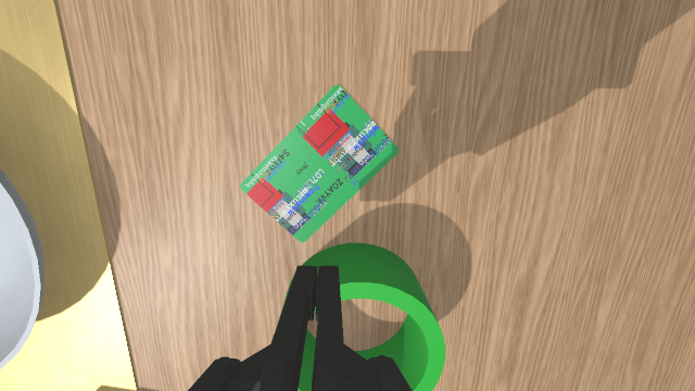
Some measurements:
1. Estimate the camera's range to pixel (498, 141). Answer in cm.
Approx. 18.4 centimetres
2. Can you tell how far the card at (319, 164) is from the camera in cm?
Approx. 18.3 centimetres
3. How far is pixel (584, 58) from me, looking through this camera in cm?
Approx. 17.3 centimetres
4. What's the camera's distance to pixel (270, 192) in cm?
Approx. 18.7 centimetres
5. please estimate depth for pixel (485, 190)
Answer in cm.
Approx. 19.2 centimetres
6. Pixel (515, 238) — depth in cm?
Approx. 20.1 centimetres
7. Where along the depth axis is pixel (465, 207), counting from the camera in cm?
Approx. 19.4 centimetres
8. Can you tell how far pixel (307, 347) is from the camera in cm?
Approx. 20.2 centimetres
